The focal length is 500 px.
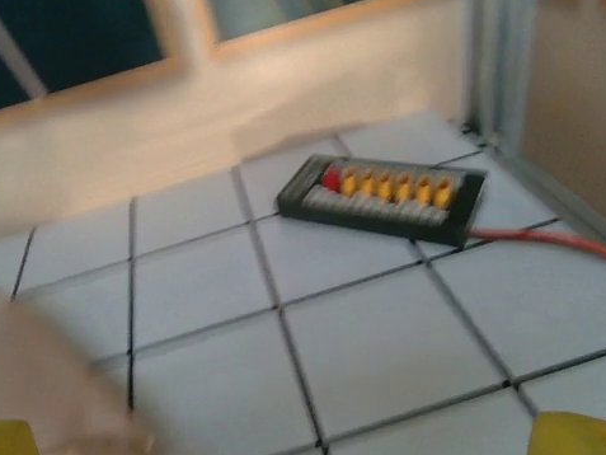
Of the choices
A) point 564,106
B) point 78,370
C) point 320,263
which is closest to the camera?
point 78,370

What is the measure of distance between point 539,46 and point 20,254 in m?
0.47

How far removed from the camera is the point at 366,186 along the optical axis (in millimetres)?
373

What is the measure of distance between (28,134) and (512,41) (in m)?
0.41

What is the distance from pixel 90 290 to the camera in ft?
1.21

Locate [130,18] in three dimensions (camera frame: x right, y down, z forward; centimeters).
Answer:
(-13.3, -16.1, 38.6)

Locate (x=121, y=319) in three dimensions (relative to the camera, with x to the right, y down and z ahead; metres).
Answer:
(-0.127, 0.064, 0.339)

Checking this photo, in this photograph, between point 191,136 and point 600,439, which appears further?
point 191,136

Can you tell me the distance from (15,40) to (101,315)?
0.720 ft

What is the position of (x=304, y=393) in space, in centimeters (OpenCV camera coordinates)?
(0.1, 9.0, 26.8)

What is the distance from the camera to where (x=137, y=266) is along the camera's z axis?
38.2 centimetres

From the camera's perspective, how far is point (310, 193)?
1.262 feet

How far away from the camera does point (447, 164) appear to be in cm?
41.7

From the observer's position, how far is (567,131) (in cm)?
41.2

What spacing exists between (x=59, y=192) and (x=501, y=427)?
39.8 cm

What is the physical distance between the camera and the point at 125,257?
394mm

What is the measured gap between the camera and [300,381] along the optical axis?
0.899 ft

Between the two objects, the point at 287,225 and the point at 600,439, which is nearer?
the point at 600,439

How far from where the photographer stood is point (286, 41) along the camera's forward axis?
0.43 meters

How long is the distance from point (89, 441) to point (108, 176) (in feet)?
0.91

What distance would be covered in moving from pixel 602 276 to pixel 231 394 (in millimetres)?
223

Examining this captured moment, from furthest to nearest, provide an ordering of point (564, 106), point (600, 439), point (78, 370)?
point (564, 106) → point (78, 370) → point (600, 439)

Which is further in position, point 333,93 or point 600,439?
point 333,93
